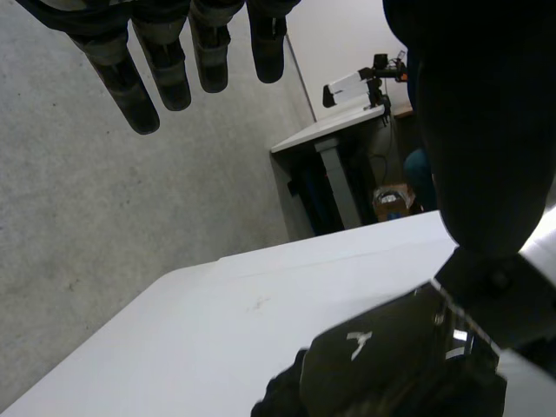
The depth of the desk at pixel (334,129) is 1.61 metres.
The depth of the point at (189,177) is 1.10 metres.
The depth of the point at (347,55) is 2.37 metres.
The depth of the point at (57,167) is 0.71 metres.
The depth of the point at (249,86) is 1.70 metres.
